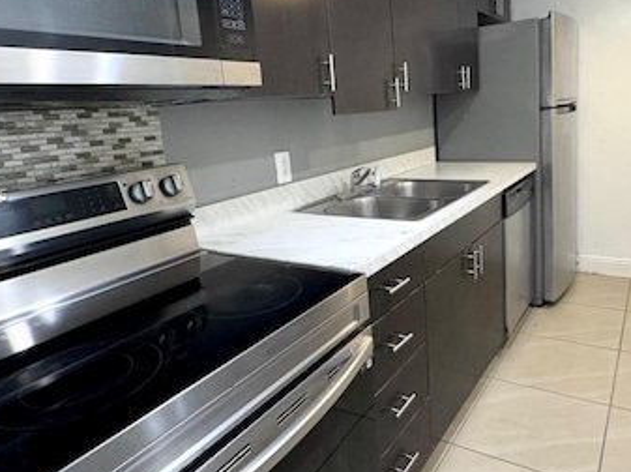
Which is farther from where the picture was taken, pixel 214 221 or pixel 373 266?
pixel 214 221

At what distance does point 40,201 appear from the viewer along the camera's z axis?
114 cm

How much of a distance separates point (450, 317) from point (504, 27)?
182 centimetres

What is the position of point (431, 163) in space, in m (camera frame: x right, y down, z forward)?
(0.75, -0.46, 3.06)

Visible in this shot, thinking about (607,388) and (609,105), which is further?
(609,105)

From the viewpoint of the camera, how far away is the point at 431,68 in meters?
2.31

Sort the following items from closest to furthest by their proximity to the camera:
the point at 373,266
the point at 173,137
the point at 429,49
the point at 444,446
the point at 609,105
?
1. the point at 373,266
2. the point at 173,137
3. the point at 444,446
4. the point at 429,49
5. the point at 609,105

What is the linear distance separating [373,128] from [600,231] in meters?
1.98

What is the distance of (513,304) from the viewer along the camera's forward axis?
101 inches

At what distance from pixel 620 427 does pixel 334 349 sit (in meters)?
1.46

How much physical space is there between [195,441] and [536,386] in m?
1.86

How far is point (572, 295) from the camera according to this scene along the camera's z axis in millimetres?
3123

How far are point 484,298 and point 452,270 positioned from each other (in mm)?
419

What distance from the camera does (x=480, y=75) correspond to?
2.83m

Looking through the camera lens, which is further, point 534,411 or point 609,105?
point 609,105

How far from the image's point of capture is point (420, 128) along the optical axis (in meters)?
2.97

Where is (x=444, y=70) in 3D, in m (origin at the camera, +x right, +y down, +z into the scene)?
(0.67, -0.85, 2.45)

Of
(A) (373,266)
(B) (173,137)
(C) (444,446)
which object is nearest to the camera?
(A) (373,266)

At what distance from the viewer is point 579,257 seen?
11.4ft

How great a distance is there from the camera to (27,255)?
1101 millimetres

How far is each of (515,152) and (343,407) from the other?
2.18 meters

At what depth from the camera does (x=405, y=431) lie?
1.56 meters

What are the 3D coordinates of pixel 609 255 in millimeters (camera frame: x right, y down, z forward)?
(2092, 133, 3359)
